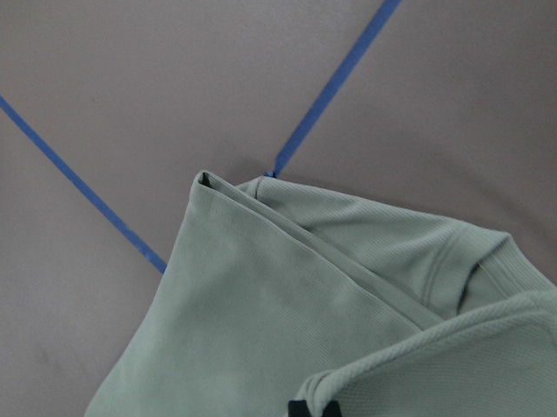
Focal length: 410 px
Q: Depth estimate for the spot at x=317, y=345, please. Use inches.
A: 11.9 inches
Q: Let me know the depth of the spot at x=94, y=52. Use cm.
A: 37.4 centimeters
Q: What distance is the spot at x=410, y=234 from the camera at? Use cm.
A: 27.2 centimeters
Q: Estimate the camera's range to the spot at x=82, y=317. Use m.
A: 0.394 meters
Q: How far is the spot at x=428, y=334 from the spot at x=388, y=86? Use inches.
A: 6.4 inches
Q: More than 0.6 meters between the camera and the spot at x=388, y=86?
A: no
